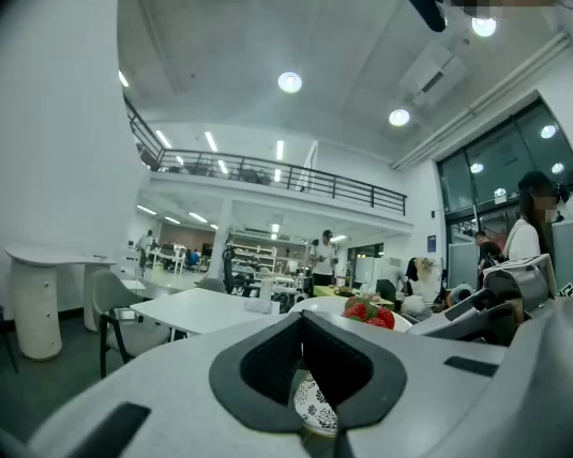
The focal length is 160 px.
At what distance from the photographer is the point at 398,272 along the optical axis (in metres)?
2.543

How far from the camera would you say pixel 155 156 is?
154.47 inches

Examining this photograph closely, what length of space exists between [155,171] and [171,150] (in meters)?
0.954

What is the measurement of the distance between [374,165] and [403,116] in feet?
6.712

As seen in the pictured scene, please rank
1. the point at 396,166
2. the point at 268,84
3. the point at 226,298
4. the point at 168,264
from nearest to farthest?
the point at 226,298, the point at 268,84, the point at 396,166, the point at 168,264

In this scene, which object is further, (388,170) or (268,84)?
(388,170)

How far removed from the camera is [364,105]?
399.6 cm

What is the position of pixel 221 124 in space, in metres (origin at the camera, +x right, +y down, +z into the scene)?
(-2.211, -3.489, 4.734)

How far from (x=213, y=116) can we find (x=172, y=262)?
582.7 centimetres

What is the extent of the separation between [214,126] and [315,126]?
3.644 meters

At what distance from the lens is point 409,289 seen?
379.8cm

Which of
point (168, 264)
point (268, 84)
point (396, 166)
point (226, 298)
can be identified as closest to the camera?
point (226, 298)

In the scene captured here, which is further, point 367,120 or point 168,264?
point 168,264

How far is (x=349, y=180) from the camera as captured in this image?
4618 mm

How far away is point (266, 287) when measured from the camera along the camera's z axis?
1.134m

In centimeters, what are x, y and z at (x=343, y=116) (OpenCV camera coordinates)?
(183.8, -378.6, 458.5)

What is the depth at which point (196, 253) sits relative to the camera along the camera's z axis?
641.0 cm

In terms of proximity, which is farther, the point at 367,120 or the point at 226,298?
the point at 367,120

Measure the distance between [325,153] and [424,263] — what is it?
440.2 centimetres

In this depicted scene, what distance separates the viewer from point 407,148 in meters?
4.648

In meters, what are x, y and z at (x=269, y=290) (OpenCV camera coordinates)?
(-0.128, 0.452, 1.144)

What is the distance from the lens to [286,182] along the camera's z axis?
4.461 metres

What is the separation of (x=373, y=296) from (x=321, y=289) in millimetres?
846
